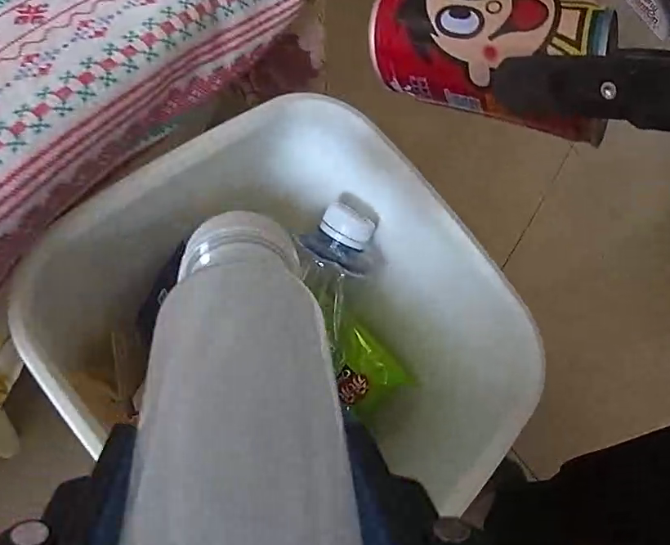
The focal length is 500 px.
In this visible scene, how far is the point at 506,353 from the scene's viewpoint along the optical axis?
0.29 metres

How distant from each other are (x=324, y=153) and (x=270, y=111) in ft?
0.18

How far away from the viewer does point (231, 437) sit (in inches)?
3.59

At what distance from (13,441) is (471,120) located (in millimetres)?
769

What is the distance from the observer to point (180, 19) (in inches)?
7.58

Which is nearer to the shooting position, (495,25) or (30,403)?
(495,25)

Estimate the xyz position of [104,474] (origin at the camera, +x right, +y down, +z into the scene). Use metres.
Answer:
(-0.044, 0.040, 0.086)

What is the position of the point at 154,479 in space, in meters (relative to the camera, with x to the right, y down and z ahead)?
(-0.033, 0.039, 0.085)

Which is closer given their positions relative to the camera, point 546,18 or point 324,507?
point 324,507

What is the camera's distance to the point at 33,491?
0.34m

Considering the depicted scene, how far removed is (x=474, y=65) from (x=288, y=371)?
0.375 feet

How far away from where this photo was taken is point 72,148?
6.38 inches

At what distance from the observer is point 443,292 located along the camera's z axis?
0.31 metres

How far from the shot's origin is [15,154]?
146 millimetres

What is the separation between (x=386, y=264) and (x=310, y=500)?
0.838 ft

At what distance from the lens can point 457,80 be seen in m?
0.16

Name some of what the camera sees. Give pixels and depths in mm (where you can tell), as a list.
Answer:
- white trash bin (497, 304): 286 mm
- frosted white plastic bottle (234, 531): 74 mm
- green wrapper (366, 361): 352 mm
- clear water bottle (337, 244)

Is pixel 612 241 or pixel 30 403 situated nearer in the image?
pixel 30 403
